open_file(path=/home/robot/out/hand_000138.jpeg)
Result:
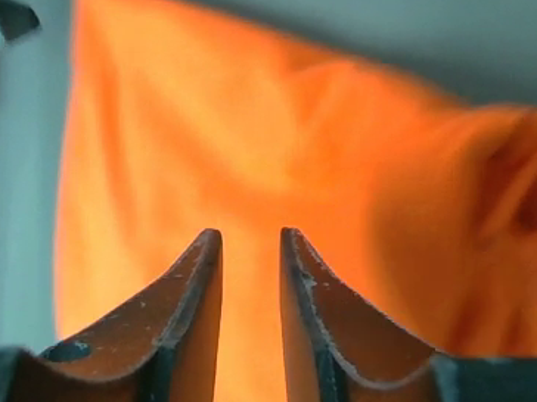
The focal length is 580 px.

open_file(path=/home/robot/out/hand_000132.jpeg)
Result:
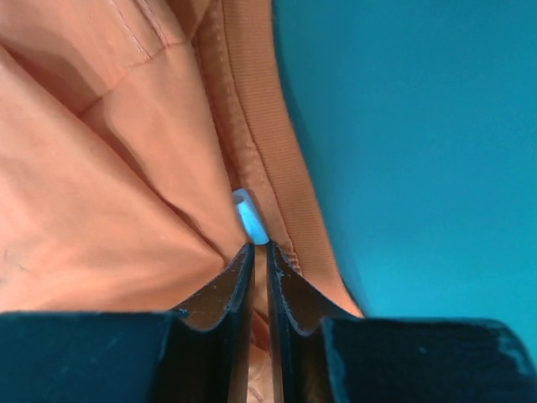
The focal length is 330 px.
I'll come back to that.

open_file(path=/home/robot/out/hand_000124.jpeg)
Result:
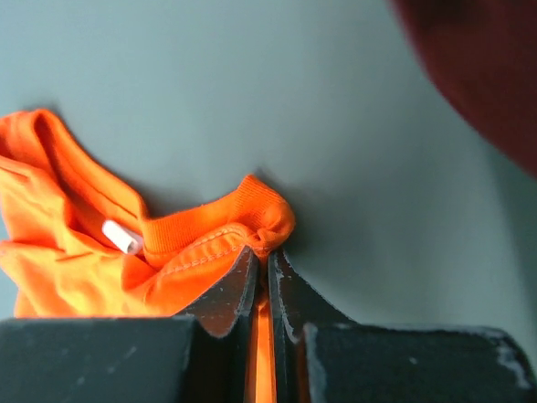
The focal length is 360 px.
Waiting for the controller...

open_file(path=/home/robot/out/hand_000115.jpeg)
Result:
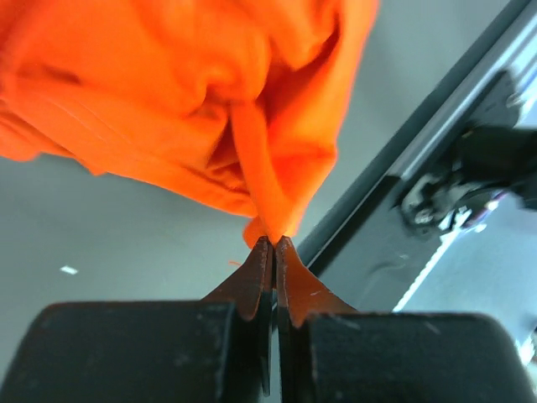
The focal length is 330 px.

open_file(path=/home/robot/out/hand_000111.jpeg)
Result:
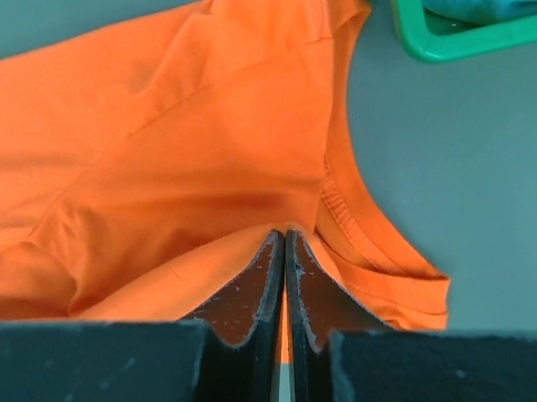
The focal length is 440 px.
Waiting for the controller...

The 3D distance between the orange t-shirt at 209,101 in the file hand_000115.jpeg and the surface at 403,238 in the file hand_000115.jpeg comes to 0.244 metres.
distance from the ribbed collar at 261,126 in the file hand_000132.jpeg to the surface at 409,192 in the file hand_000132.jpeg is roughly 0.063 metres
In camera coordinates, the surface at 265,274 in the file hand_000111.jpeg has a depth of 0.104 metres.
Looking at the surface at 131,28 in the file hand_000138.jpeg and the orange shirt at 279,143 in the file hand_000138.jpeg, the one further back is the surface at 131,28 in the file hand_000138.jpeg.
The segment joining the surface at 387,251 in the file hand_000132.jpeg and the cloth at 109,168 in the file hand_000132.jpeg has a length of 0.121 metres.
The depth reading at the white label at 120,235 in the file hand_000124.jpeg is 0.190 metres.
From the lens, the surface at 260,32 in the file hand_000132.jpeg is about 0.108 metres away.
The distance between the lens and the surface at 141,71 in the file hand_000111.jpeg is 0.256 metres.
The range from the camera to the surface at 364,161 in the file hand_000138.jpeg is 0.144 metres.
